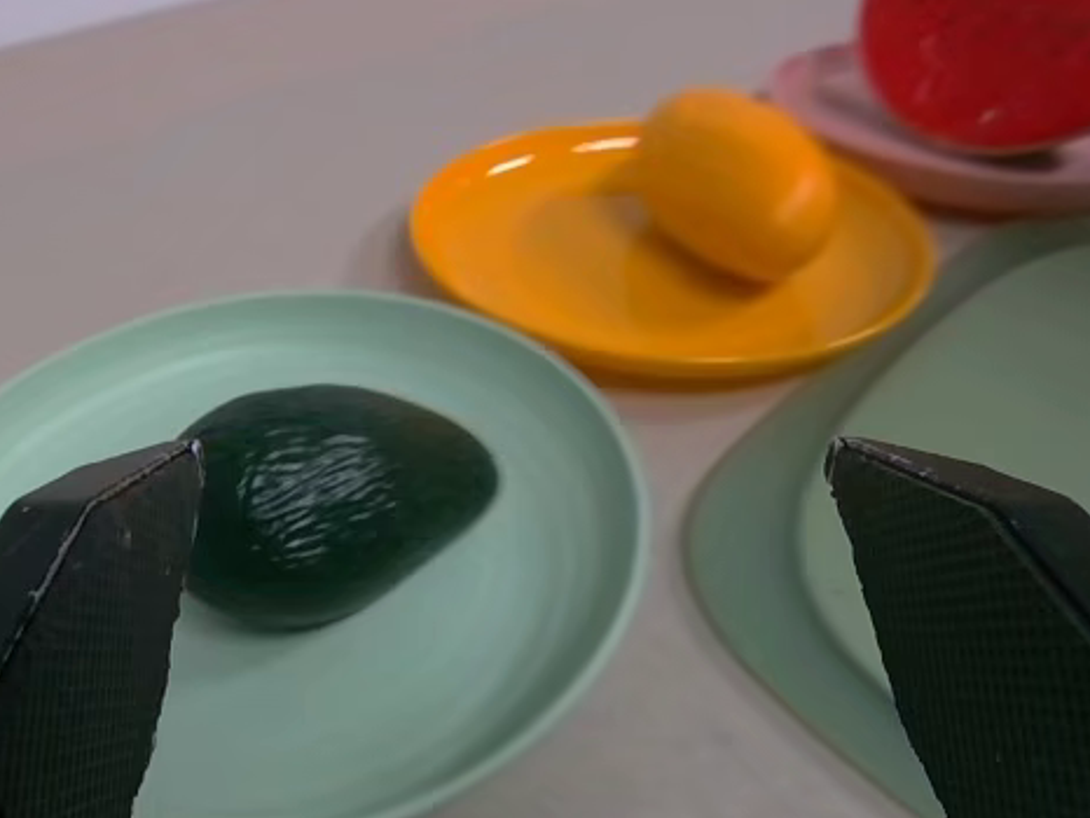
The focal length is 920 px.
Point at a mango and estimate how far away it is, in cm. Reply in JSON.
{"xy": [737, 178], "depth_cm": 30.6}
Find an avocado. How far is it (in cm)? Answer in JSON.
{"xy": [333, 496], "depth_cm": 19.9}
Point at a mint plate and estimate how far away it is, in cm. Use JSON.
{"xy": [457, 646], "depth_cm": 20.3}
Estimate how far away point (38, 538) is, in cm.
7.1
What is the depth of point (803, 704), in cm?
18.9
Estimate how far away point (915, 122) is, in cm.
39.6
